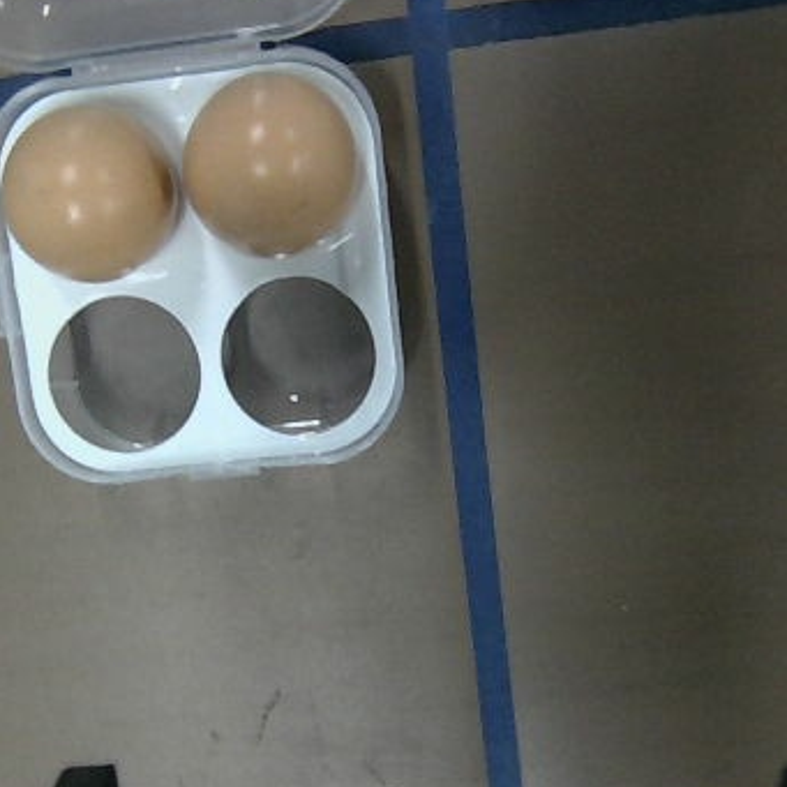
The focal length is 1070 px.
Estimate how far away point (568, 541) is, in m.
0.31
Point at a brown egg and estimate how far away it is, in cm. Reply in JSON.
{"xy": [271, 174], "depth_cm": 23.5}
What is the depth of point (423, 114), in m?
0.29
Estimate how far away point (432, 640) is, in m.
0.32
